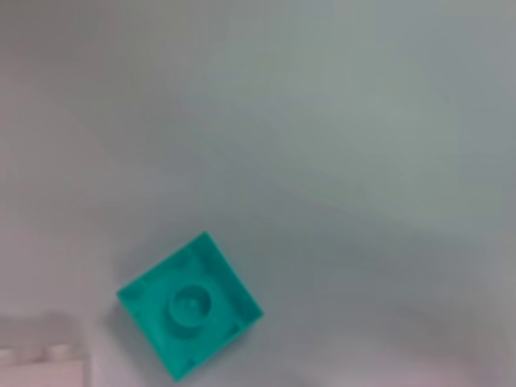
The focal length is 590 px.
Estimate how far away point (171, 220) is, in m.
0.19
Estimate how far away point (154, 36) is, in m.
0.21
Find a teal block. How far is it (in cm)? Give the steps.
Location: (190, 304)
Edge pixels: (147, 337), (235, 275)
Span in pixels = sqrt((235 - 147)**2 + (337 - 275)**2) = 108 px
Physical span ~ 3.1 cm
Distance = focal length * physical span / span in pixels = 590 * 3.1 / 108 = 16.9 cm
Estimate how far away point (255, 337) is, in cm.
19.0
